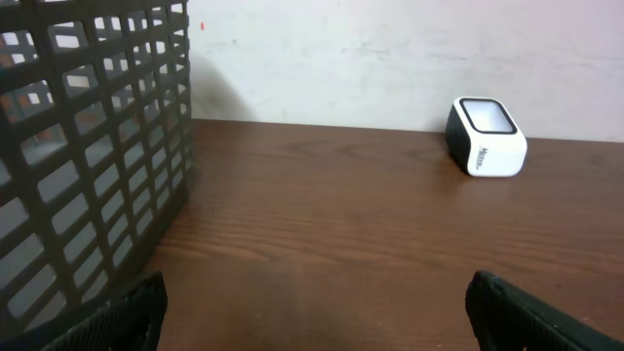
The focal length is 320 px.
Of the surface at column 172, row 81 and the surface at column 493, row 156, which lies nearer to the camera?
Going with the surface at column 172, row 81.
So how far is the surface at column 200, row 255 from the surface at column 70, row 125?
The distance is about 187 mm.
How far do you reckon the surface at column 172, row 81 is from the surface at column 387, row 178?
My estimate is 310 mm.
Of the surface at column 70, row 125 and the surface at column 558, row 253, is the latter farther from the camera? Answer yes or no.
yes
